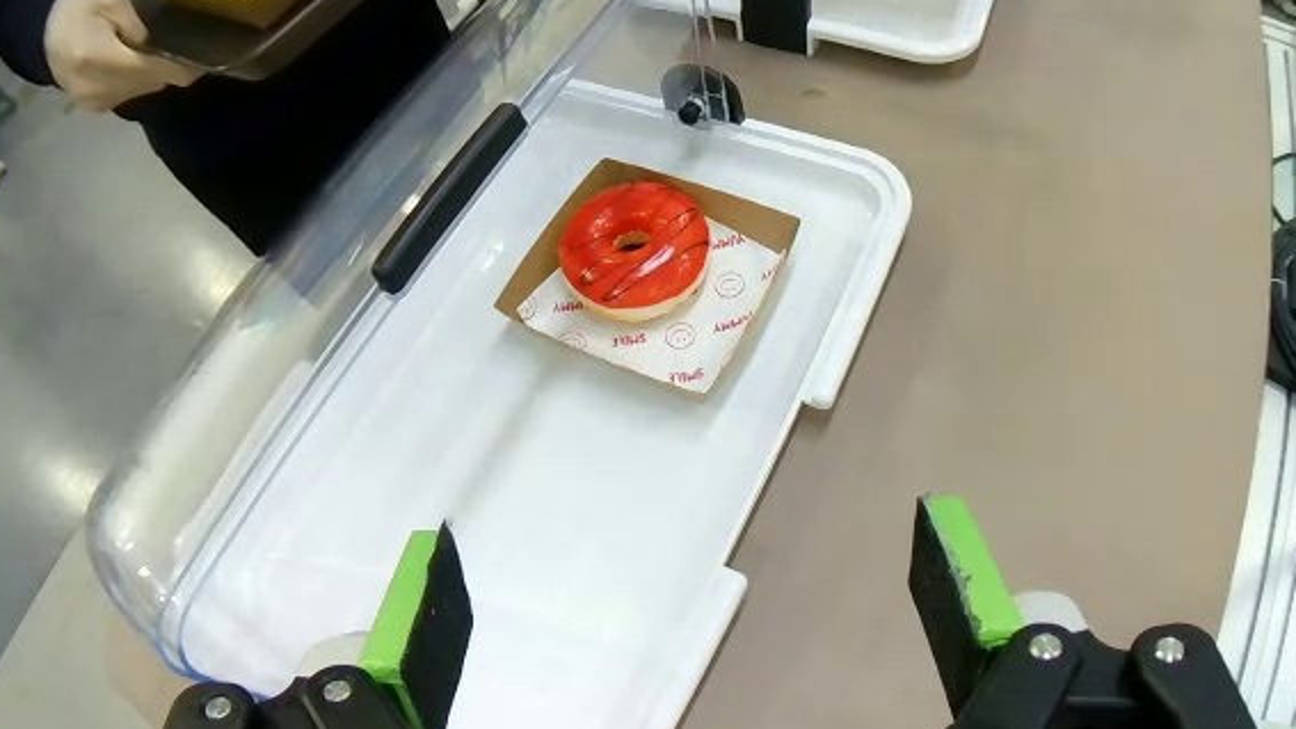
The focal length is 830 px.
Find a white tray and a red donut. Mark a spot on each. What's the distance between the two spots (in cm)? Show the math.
White tray: pixel (600, 490), depth ~ 43.9 cm
Red donut: pixel (634, 245), depth ~ 49.5 cm
Offset in the image plane ~ 13.6 cm
Depth offset = 49.5 - 43.9 = 5.6 cm
Straight-line distance = sqrt(offset in the image plane**2 + depth offset**2) = sqrt(13.6**2 + 5.6**2) = 14.7 cm
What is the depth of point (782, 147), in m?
0.536
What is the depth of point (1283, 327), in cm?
56.1
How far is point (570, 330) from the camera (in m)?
0.491
